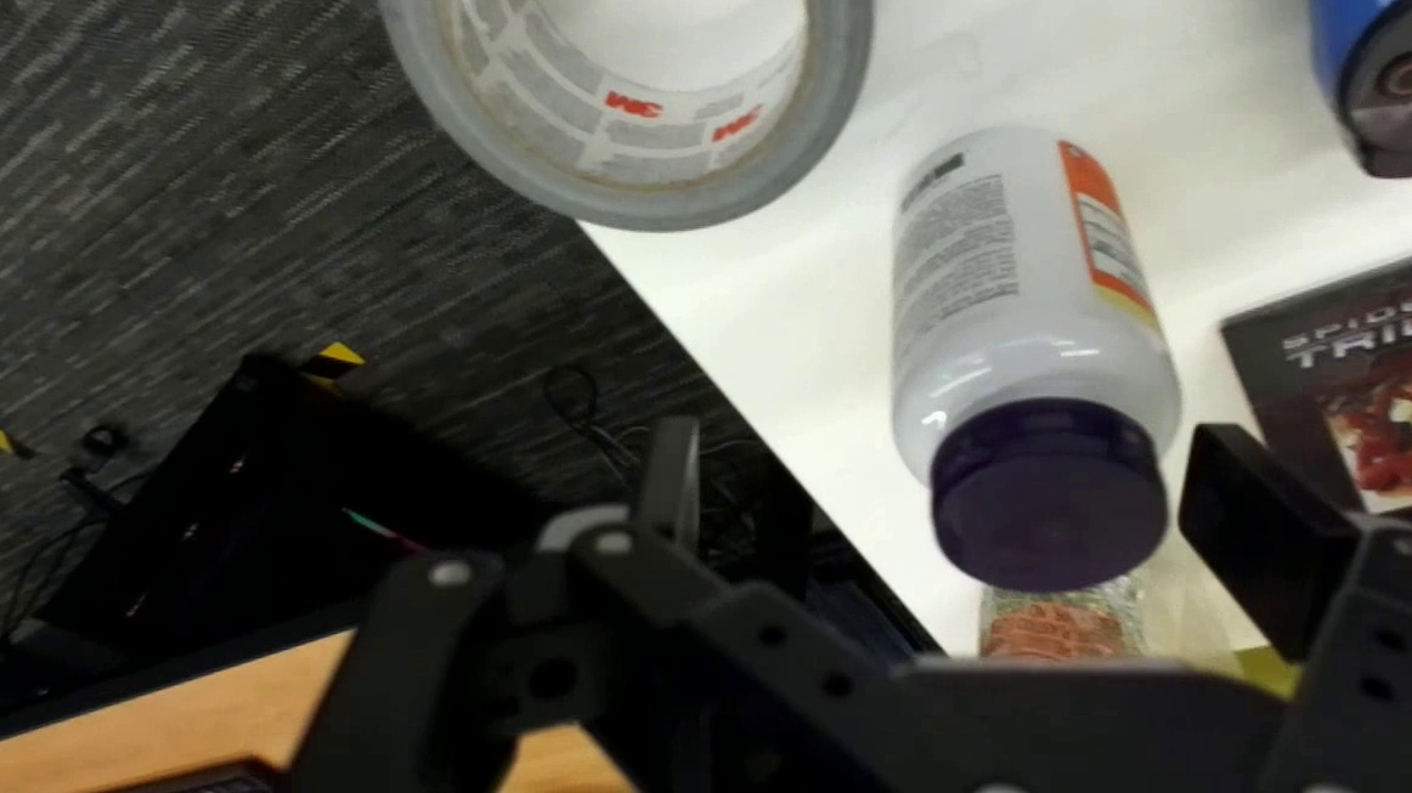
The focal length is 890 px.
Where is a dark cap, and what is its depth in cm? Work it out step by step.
Location: (1048, 499)
Edges: (932, 509), (1162, 481)
Span in pixels = √((1162 - 932)² + (509 - 481)²) = 232 px
True span ≈ 4.4 cm
Depth = focal length · true span / span in pixels = 890 · 4.4 / 232 = 16.9 cm
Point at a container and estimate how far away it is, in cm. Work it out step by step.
Location: (1027, 272)
Edges: (892, 370), (1169, 351)
Span in pixels = √((1169 - 892)² + (370 - 351)²) = 278 px
True span ≈ 5.7 cm
Depth = focal length · true span / span in pixels = 890 · 5.7 / 278 = 18.2 cm
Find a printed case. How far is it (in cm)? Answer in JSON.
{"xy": [1411, 418], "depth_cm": 23.5}
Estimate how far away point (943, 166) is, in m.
0.236
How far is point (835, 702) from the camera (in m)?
0.081
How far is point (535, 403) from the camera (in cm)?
146.5
